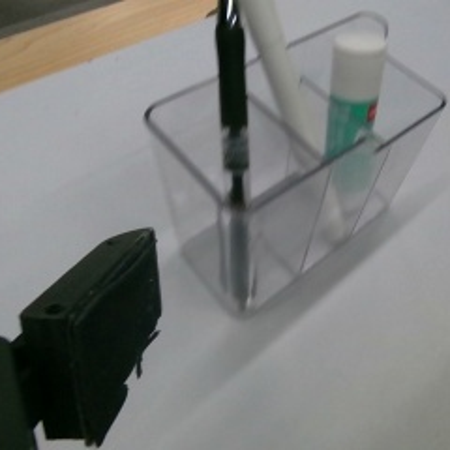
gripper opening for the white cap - 1 in.
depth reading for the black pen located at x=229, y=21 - 6 in.
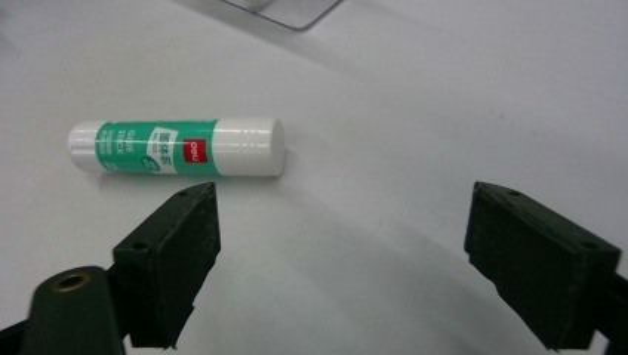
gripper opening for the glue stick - 1 in.
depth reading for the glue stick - 5 in.
